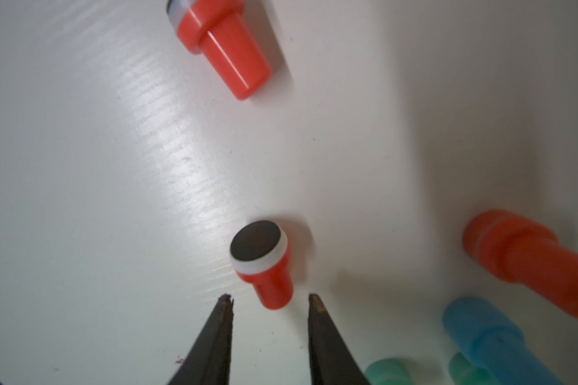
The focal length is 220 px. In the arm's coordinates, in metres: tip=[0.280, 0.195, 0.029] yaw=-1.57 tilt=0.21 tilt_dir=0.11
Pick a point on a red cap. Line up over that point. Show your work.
Red cap: at (211, 29)
Going straight down, the gripper lands at: (271, 301)
Error right in the picture ≈ -0.023 m
Error up in the picture ≈ 0.102 m
Picture right, in the arm's axes = (cos(yaw), sin(yaw)) = (cos(-1.57), sin(-1.57)) = (0.001, -1.000)
Picture up, in the arm's axes = (-sin(yaw), cos(yaw)) = (1.000, 0.001)
Move = error right · picture right + error up · picture up = -0.023 · (0.001, -1.000) + 0.102 · (1.000, 0.001) = (0.102, 0.023) m
Target = tip + move = (0.280, 0.195) + (0.102, 0.023) = (0.382, 0.218) m
Length of the move = √(0.102² + 0.023²) = 0.105 m
Lined up before moving (within 0.02 m)? 0.105 ≥ 0.02, so no
